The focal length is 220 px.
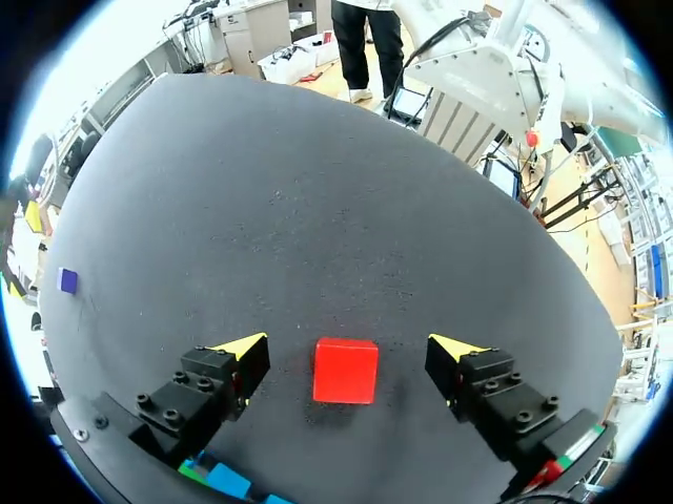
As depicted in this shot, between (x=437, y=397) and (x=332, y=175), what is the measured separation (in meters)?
0.18

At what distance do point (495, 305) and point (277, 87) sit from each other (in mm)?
311

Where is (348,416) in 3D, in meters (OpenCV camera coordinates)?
(0.001, 0.103, 0.117)

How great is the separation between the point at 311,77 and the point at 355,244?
70.94 inches

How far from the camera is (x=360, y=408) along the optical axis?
0.388 ft

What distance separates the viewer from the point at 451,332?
13.4cm

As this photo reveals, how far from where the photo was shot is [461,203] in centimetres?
16.1

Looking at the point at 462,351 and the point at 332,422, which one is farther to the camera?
the point at 332,422

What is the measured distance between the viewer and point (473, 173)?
171 millimetres

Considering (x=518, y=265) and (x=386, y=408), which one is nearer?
(x=386, y=408)

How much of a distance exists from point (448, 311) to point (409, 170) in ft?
0.37

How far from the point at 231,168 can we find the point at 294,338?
5.76 inches

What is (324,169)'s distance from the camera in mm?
162

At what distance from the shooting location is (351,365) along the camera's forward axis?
0.321ft

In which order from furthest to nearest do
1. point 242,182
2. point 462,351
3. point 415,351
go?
1. point 242,182
2. point 415,351
3. point 462,351

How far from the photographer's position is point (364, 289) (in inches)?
5.50

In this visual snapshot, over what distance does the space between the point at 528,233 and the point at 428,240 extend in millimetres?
116

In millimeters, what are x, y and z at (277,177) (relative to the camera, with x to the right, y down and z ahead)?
(-54, -62, 159)

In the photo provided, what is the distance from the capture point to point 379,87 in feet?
4.19

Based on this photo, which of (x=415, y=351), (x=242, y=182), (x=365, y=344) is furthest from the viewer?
(x=242, y=182)

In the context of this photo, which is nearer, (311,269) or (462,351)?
(462,351)

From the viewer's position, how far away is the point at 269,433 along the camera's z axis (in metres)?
0.11

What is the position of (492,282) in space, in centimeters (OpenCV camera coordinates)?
(11.3, 2.0, 14.4)
